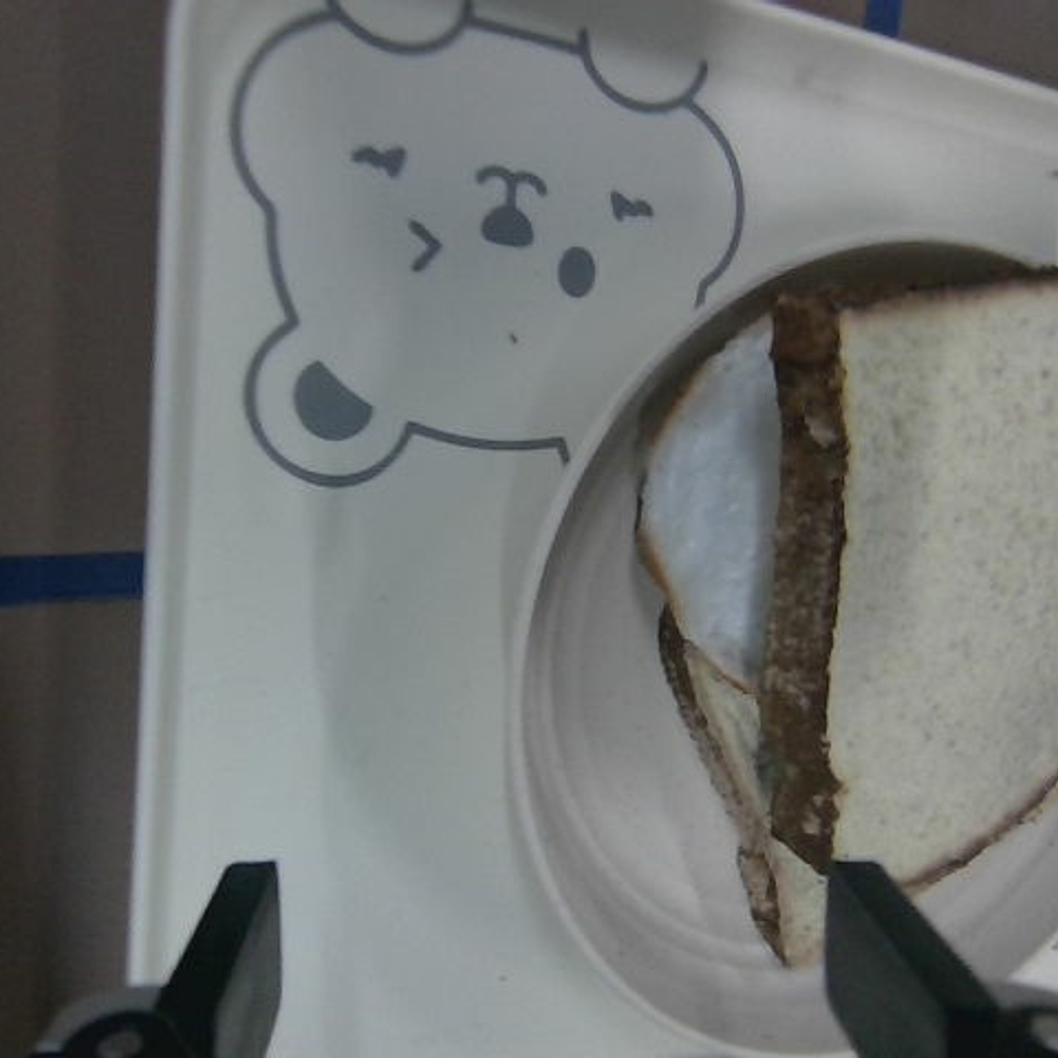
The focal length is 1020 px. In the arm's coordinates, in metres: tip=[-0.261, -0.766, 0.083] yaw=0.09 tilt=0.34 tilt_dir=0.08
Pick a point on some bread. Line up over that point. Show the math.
Bread: pixel (909, 710)
Where the gripper would land: (407, 746)
Error right in the picture ≈ 0.102 m
Error up in the picture ≈ 0.010 m
Picture right, in the arm's axes = (cos(yaw), sin(yaw)) = (cos(0.09), sin(0.09)) = (0.996, 0.090)
Picture up, in the arm's axes = (-sin(yaw), cos(yaw)) = (-0.090, 0.996)
Move = error right · picture right + error up · picture up = 0.102 · (0.996, 0.090) + 0.010 · (-0.090, 0.996) = (0.101, 0.019) m
Goal = tip + move = (-0.261, -0.766) + (0.101, 0.019) = (-0.160, -0.747) m
Distance to move = √(0.101² + 0.019²) = 0.103 m
Lined up before the move (within 0.02 m)? 0.103 ≥ 0.02, so no
